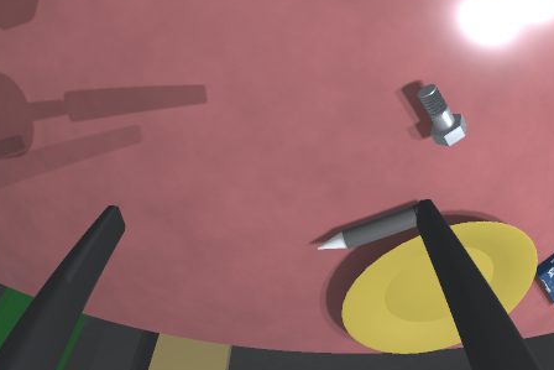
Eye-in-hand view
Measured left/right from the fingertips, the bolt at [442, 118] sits 0.113 metres to the right.
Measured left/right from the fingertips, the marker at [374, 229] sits 0.072 metres to the right.
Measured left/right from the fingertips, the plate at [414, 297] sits 0.133 metres to the right.
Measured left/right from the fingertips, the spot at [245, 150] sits 0.032 metres to the left.
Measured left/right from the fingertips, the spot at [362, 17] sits 0.056 metres to the right.
